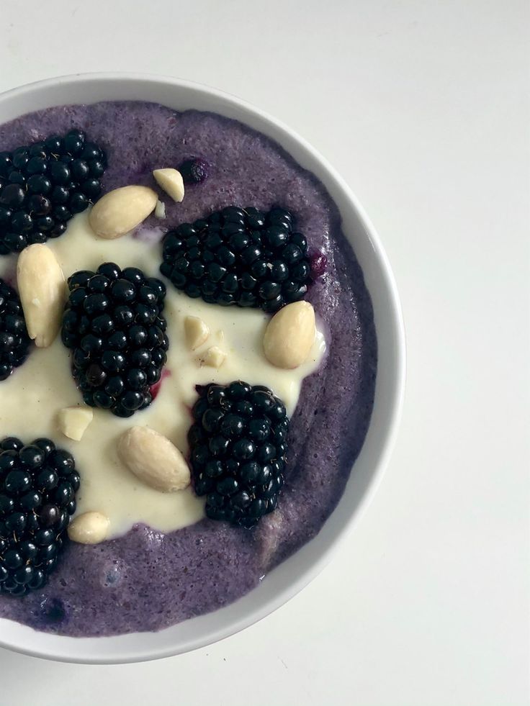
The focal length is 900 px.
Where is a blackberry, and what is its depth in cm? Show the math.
Pixel: (239, 259)
Endpoints: (163, 253), (308, 263)
Size in the image = sqrt((308 - 163)**2 + (263 - 253)**2) = 145 px
Actual size ~ 3.1 cm
Depth = focal length * actual size / size in the image = 900 * 3.1 / 145 = 19.2 cm
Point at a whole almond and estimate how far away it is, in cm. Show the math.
Pixel: (41, 293)
Endpoints: (36, 244), (46, 347)
Size in the image = sqrt((46 - 36)**2 + (347 - 244)**2) = 103 px
Actual size ~ 2.2 cm
Depth = focal length * actual size / size in the image = 900 * 2.2 / 103 = 19.2 cm
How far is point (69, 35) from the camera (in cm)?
22.6
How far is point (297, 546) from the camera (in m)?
0.20
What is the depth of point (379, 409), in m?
0.20
